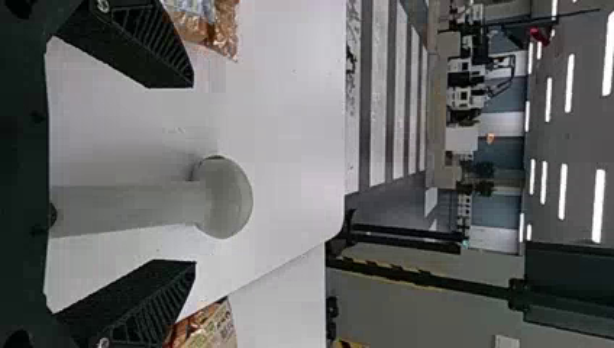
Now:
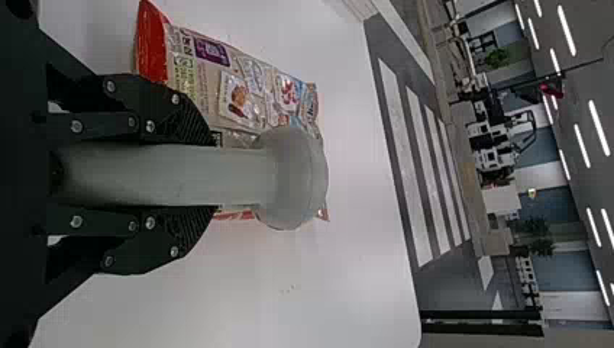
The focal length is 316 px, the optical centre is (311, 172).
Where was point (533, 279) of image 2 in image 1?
[469, 214]
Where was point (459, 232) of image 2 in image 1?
[415, 162]
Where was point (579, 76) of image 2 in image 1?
[571, 25]
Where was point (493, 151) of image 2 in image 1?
[467, 91]
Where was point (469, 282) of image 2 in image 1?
[413, 208]
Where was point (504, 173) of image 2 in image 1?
[471, 114]
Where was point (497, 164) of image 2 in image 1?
[467, 104]
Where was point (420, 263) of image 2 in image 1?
[372, 183]
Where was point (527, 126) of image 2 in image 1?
[506, 72]
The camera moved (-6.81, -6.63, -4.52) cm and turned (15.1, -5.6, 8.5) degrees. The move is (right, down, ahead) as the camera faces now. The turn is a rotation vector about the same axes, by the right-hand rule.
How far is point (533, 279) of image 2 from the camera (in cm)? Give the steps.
Same point in image 1: (469, 214)
Lens distortion: small
With the camera's turn undone = (469, 214) rotated by (-15.1, 5.6, -8.5) degrees = (534, 279)
Disparity in x = 534 - 533 = 1 px, too small to triangulate
Depth ~ 1244.7 cm
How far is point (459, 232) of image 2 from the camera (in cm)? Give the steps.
Same point in image 1: (415, 162)
Lens distortion: small
With the camera's turn undone = (415, 162) rotated by (-15.1, 5.6, -8.5) degrees = (457, 229)
Disparity in y = 229 - 232 = -3 px, too small to triangulate
Depth ~ 504.1 cm
